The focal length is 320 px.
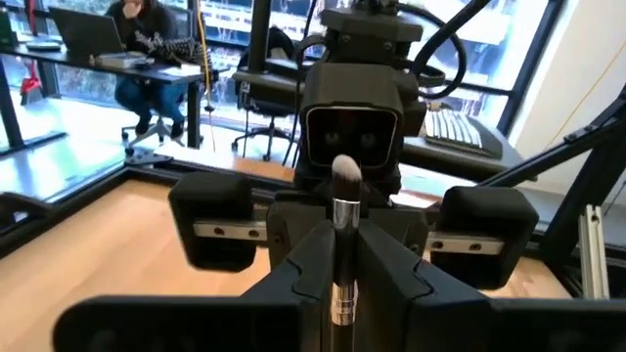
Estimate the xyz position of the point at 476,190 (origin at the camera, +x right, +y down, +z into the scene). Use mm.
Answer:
(83, 6, 164)

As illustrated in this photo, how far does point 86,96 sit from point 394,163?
3.974 metres

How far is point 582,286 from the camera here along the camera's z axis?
17.88 inches

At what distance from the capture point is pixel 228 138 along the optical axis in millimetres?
2864

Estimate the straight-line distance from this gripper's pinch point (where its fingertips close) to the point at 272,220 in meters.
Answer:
0.054

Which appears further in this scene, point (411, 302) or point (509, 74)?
point (509, 74)

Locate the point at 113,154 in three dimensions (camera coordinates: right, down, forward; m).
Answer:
(-1.670, -0.210, 2.600)

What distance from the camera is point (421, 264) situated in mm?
73

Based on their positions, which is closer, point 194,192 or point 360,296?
point 360,296

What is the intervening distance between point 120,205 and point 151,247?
0.119 meters

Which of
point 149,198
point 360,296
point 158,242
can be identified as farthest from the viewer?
point 149,198

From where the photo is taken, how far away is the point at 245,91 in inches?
34.99

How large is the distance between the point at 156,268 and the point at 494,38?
335.9cm

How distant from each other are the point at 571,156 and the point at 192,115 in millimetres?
2076

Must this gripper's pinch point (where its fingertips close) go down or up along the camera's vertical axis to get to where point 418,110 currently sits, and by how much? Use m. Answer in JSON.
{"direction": "up", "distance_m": 0.054}

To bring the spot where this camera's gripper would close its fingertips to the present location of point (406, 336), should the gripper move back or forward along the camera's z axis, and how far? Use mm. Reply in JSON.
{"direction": "back", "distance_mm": 44}

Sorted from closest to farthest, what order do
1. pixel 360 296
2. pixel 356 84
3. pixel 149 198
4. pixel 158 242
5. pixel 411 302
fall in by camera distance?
1. pixel 411 302
2. pixel 360 296
3. pixel 356 84
4. pixel 158 242
5. pixel 149 198

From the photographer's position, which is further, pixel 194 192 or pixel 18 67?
pixel 18 67

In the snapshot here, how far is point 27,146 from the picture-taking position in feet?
8.063

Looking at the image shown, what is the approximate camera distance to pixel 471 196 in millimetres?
160

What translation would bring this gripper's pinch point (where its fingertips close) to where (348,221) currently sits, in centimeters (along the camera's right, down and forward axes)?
(0.0, -0.6, -1.0)

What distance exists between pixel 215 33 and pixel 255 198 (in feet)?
9.467

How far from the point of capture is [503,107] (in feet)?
9.955

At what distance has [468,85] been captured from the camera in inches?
120.42

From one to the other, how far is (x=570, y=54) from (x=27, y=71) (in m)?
4.925

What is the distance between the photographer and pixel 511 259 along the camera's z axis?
167 mm

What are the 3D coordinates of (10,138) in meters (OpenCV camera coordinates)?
(-2.313, -0.311, 2.378)
